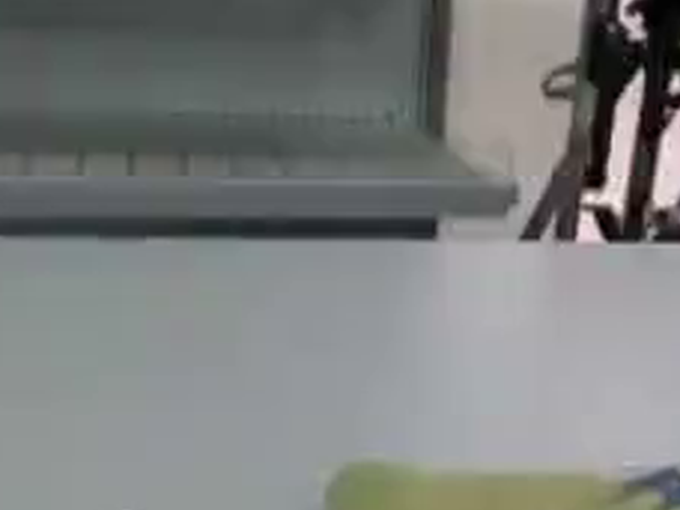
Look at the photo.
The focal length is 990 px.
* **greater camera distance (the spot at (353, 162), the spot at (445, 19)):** spot at (445, 19)
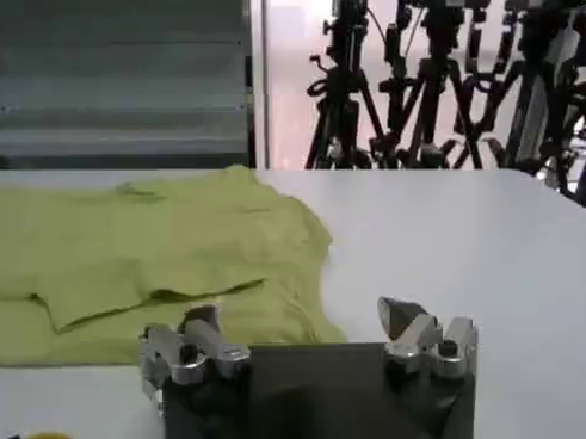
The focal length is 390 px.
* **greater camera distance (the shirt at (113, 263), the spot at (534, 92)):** spot at (534, 92)
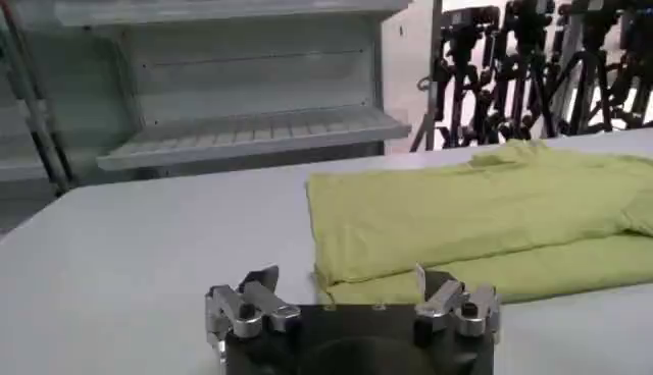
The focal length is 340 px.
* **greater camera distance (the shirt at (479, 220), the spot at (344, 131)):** spot at (344, 131)
